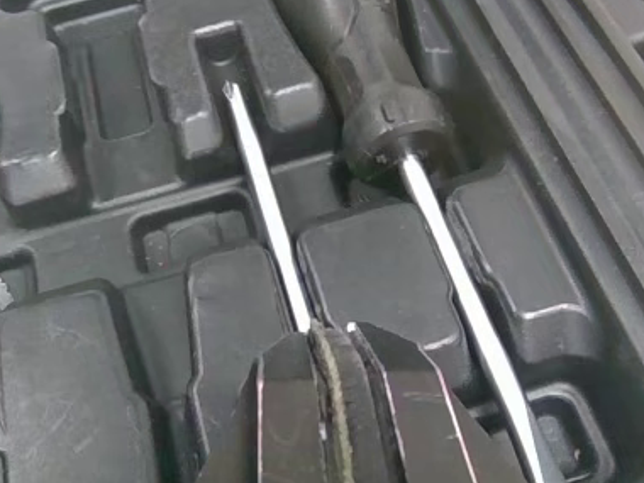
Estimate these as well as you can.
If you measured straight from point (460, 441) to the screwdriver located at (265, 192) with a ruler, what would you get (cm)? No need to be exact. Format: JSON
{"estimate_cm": 6}
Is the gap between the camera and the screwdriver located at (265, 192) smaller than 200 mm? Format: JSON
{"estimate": true}
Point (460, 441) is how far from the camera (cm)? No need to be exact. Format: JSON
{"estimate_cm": 7}
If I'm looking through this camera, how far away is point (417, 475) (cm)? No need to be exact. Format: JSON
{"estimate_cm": 6}
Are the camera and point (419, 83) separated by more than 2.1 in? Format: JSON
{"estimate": true}
